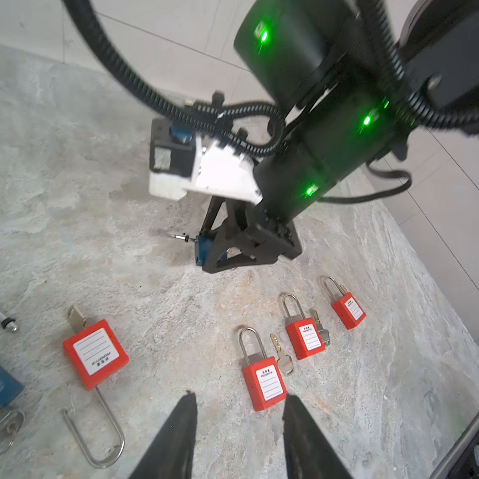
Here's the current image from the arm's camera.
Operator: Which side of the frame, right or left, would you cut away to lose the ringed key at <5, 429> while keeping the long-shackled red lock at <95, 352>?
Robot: Left.
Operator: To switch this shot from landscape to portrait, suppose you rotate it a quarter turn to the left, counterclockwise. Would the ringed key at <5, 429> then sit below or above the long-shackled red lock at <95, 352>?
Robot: Below.
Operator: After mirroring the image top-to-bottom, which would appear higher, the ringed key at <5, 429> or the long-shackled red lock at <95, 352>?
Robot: The ringed key.
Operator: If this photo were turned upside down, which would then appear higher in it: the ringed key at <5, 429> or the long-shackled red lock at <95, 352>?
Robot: The ringed key.
